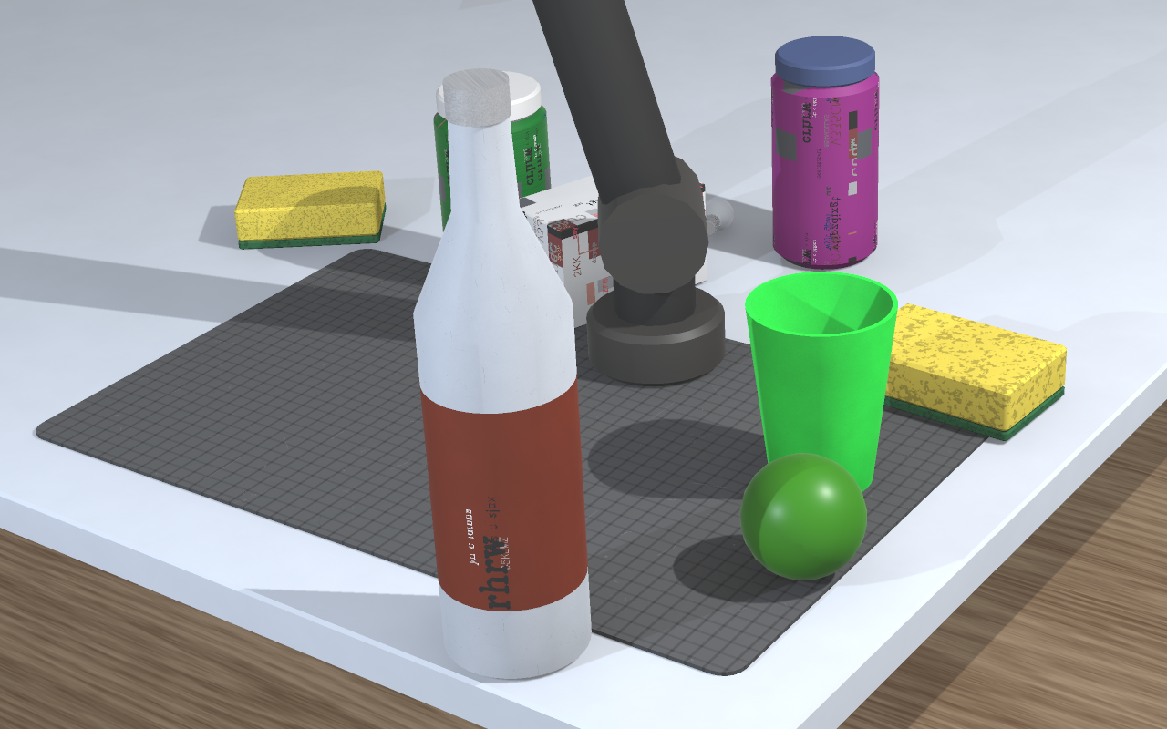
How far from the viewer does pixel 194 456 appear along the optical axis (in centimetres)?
131.0

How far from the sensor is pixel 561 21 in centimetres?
127.1

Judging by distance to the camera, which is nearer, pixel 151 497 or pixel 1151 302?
pixel 151 497

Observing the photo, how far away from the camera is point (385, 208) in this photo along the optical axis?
163.8 centimetres

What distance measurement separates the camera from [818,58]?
57.33 inches

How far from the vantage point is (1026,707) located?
208.2 cm

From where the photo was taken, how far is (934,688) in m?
2.12

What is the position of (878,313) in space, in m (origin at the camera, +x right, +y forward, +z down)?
(0.165, 1.223, -0.029)

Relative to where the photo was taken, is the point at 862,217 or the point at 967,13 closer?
the point at 862,217

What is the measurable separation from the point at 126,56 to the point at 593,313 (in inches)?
31.41

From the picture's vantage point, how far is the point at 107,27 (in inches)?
82.05

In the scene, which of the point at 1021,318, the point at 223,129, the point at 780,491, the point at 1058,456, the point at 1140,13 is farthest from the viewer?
the point at 1140,13

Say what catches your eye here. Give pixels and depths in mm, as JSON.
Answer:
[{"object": "ball", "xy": [803, 517], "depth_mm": 1114}, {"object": "bottle", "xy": [500, 412], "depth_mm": 1019}]

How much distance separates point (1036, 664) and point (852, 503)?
3.565 ft

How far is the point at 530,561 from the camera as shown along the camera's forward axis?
3.471 feet

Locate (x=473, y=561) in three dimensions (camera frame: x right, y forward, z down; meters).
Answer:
(-0.053, 1.060, 0.096)

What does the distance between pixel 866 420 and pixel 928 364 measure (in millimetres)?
109

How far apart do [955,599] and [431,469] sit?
0.30 meters
